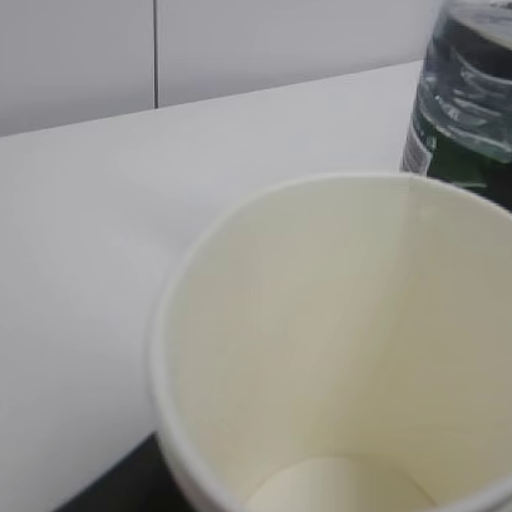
> Distance of the cup at pixel (363, 369) from the gripper fingertips?
Approximately 24 mm
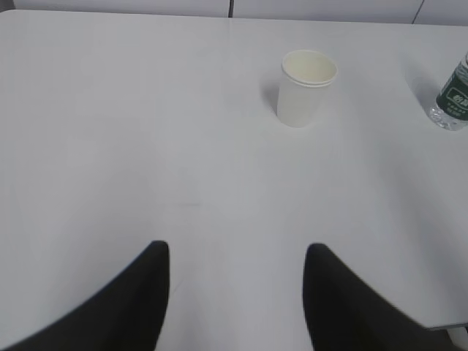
> Distance of the paper cup at pixel (306, 87) from the gripper fingertips?
Approximately 350 mm
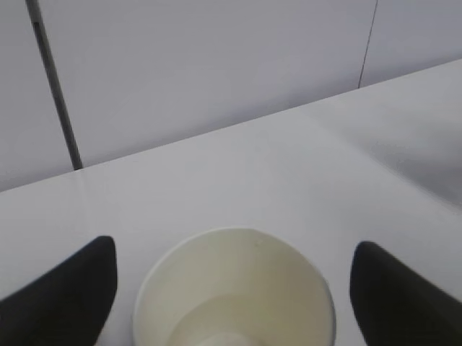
> Distance of the cup at pixel (235, 288) from the gripper fingertips?
Approximately 56 mm
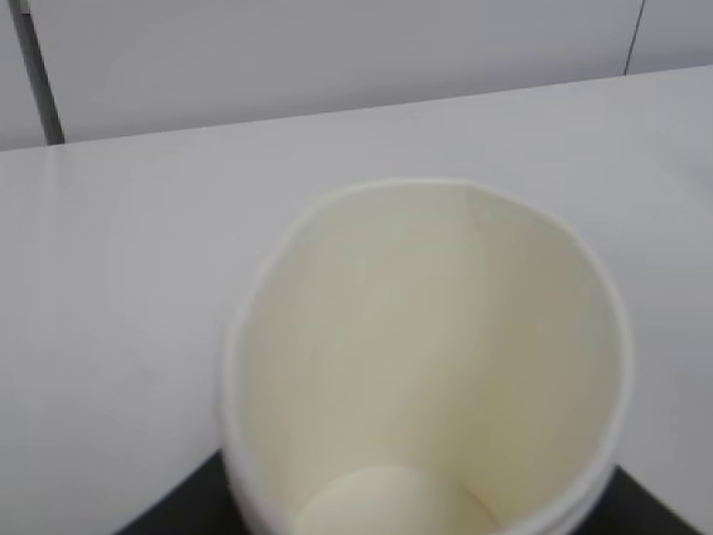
> Distance of the cup at pixel (430, 366) from the gripper fingertips?
Approximately 27 mm
